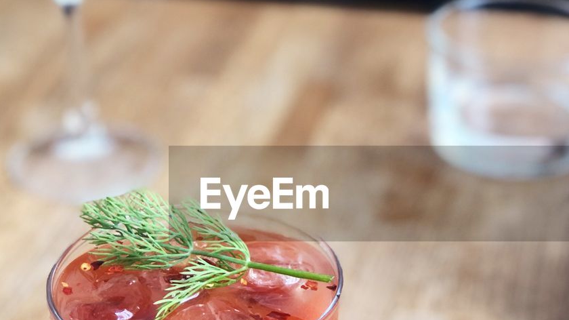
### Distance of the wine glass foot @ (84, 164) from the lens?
around 76.9 centimetres

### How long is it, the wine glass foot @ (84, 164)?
around 6.9 centimetres

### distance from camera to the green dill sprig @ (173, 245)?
around 49.9 centimetres

